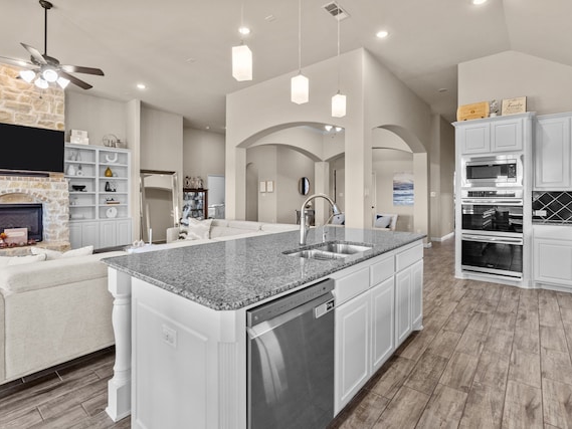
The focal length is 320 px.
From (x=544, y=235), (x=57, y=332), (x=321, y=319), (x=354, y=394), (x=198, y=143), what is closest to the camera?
(x=321, y=319)

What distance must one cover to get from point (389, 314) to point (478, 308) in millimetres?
1929

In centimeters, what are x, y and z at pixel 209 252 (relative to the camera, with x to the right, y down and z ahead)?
(-50, 25, 208)

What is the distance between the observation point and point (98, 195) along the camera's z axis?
7.01 metres

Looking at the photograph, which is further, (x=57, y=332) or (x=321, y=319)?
(x=57, y=332)

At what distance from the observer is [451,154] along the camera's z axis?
30.6 feet

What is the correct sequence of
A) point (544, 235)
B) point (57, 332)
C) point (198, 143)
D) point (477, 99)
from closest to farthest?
1. point (57, 332)
2. point (544, 235)
3. point (477, 99)
4. point (198, 143)

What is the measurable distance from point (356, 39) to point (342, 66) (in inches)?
20.9

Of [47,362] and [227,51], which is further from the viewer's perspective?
[227,51]

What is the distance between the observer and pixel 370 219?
16.5ft

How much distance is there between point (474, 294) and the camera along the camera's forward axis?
4020 millimetres

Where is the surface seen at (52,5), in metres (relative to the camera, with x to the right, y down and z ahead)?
(-2.67, -2.40, 3.69)

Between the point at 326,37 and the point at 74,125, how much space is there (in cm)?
576

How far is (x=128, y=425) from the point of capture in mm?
1764

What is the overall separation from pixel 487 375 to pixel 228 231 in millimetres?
4593

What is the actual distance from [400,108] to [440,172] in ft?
10.6

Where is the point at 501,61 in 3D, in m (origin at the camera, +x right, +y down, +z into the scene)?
(3.21, -2.28, 4.74)

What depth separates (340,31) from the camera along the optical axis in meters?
4.14

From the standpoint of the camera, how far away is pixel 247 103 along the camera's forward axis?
6334 mm

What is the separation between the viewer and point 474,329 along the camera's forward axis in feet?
9.81

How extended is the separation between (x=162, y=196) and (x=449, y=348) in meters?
7.62

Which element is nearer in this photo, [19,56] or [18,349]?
[18,349]

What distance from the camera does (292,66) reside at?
17.4 ft
